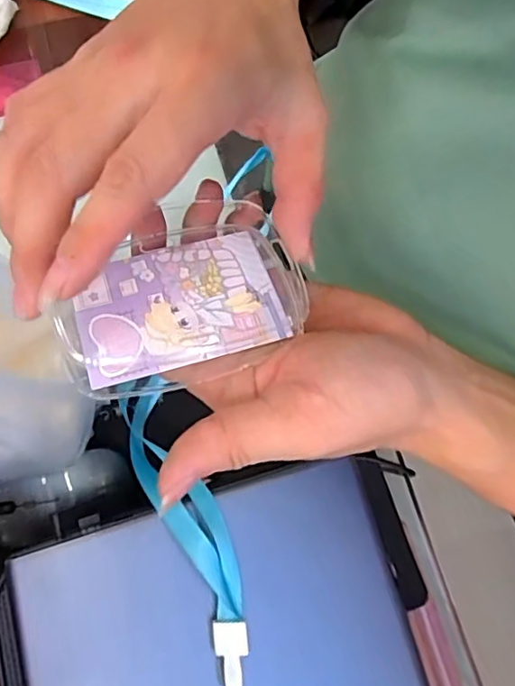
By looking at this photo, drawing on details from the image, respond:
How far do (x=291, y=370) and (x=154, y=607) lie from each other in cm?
20.4

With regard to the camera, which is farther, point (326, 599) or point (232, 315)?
point (326, 599)

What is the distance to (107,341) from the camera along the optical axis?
0.225 meters

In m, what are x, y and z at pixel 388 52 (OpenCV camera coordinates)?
(0.068, -0.151, 0.281)

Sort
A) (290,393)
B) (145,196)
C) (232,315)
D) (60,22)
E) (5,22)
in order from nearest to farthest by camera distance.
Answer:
(145,196) → (290,393) → (232,315) → (5,22) → (60,22)

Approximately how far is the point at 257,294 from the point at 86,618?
216mm

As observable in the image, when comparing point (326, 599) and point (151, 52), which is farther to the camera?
point (326, 599)

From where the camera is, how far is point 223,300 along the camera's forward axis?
0.241 meters

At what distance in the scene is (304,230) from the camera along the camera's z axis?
231 millimetres

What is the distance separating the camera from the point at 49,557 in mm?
335

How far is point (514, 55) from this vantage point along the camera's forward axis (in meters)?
0.214

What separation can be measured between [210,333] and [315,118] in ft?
0.313

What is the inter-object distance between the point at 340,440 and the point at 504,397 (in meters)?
0.088

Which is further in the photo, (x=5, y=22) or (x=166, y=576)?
(x=5, y=22)

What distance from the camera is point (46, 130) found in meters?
0.174

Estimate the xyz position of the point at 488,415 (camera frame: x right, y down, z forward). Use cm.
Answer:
(8.9, 2.5, 25.2)

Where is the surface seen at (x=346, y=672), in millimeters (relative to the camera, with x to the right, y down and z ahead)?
(53, 211, 444)

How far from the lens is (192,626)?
14.36 inches

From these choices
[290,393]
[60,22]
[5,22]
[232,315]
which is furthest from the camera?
[60,22]

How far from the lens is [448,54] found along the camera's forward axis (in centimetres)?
24.4

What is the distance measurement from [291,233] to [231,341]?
2.01 inches

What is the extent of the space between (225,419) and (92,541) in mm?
177

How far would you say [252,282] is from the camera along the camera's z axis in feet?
0.808
